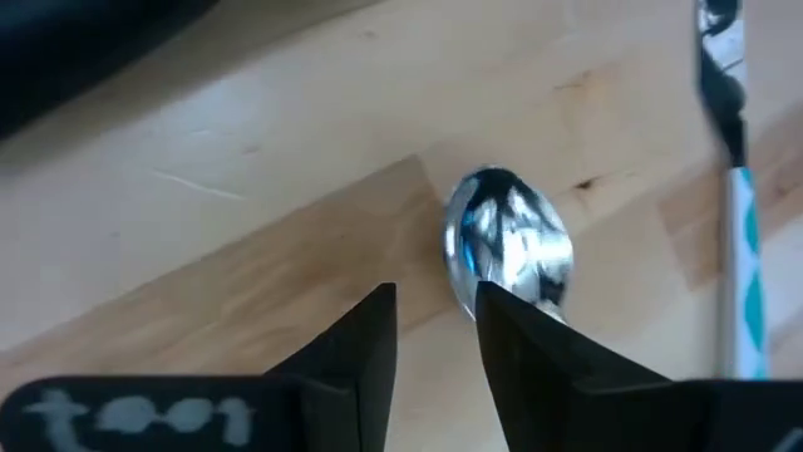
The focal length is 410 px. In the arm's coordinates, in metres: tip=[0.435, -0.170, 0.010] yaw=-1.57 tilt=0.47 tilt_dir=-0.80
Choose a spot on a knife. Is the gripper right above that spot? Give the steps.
Knife: at (720, 23)
Going straight down, the gripper lands at: (428, 295)
Offset right in the picture ≈ 0.112 m
Offset up in the picture ≈ 0.092 m
Picture right, in the arm's axes = (cos(yaw), sin(yaw)) = (cos(-1.57), sin(-1.57)) = (0.001, -1.000)
Picture up, in the arm's axes = (-sin(yaw), cos(yaw)) = (1.000, 0.001)
Move = offset right × picture right + offset up × picture up = 0.112 × (0.001, -1.000) + 0.092 × (1.000, 0.001) = (0.092, -0.112) m
New position = tip + move = (0.435, -0.170) + (0.092, -0.112) = (0.527, -0.282) m
Length of the move = √(0.092² + (-0.112)²) = 0.145 m
Lined up (within 0.02 m)? 0.145 ≥ 0.02, so no
